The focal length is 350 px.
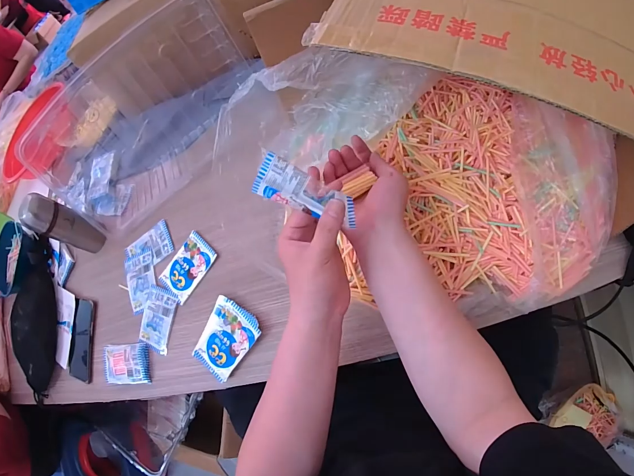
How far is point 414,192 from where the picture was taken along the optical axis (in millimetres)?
463

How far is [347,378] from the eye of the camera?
1.776ft

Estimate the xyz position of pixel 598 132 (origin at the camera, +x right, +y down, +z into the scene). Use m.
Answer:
(0.349, -0.143, 0.324)

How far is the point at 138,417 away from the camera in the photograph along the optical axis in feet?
2.761

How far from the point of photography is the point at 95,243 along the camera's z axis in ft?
1.982

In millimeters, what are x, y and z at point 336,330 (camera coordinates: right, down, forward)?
(19, 95, 352)

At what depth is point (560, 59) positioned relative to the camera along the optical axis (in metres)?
0.239

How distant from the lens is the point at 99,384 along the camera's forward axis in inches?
20.63

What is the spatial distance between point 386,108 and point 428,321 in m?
0.252

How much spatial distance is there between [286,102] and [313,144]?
0.076 m

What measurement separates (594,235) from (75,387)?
93.7 centimetres

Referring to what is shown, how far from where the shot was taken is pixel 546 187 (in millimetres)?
411

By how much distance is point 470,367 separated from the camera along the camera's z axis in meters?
0.303

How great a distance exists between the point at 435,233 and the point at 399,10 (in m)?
0.287

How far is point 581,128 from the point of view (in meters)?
0.334

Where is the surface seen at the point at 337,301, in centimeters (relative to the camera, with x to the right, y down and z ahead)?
(2.0, 6.3, 34.6)

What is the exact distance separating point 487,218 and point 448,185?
71 mm

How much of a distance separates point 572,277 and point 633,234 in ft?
0.461
